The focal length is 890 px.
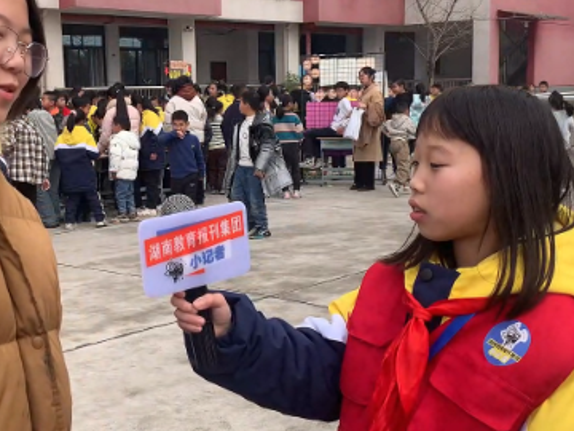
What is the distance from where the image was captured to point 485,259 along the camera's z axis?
5.30 ft

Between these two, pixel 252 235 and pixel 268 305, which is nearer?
pixel 268 305

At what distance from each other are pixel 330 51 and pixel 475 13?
468 centimetres

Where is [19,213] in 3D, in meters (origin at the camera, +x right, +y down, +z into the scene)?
(-0.49, 0.00, 1.61)

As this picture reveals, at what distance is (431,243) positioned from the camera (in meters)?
1.74

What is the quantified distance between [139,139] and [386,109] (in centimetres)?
410

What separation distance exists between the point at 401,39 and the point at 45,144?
22.6 meters

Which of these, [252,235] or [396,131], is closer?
[252,235]

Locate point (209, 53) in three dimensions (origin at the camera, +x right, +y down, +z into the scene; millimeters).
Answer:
(-2345, -4903, 27051)

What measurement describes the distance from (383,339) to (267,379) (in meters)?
0.24

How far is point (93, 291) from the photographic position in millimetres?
6724

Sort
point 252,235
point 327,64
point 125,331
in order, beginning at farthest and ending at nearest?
point 327,64
point 252,235
point 125,331

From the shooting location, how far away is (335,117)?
13.4 m

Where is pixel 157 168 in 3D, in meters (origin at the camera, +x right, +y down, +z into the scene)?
(-1.62, -0.59, 11.06)

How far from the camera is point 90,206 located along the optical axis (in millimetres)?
10418

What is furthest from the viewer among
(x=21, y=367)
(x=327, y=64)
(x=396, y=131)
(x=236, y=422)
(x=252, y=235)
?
(x=327, y=64)

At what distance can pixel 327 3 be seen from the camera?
984 inches

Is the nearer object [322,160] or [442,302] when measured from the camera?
[442,302]

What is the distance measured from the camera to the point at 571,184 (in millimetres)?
1682

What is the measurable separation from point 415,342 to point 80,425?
287cm

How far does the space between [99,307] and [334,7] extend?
20.2m

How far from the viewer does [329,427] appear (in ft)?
13.1

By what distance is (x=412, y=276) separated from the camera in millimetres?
1676
